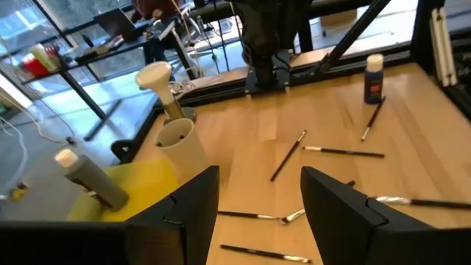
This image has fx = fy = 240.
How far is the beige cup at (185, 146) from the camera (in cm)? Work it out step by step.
Physical size ≈ 6.8 cm
Endpoints: (168, 157), (199, 139)
Size in pixels = sqrt((199 - 168)^2 + (157 - 139)^2) = 36 px
Distance from the camera = focal length * physical size / size in pixels = 240 * 6.8 / 36 = 45.3 cm
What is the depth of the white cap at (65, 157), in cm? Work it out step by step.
Physical size ≈ 3.2 cm
Endpoints: (60, 151), (72, 164)
Size in pixels = sqrt((72 - 60)^2 + (164 - 151)^2) = 18 px
Distance from the camera = focal length * physical size / size in pixels = 240 * 3.2 / 18 = 42.7 cm
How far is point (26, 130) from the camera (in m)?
3.498
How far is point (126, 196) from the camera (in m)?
0.521
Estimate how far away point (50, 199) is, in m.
2.102
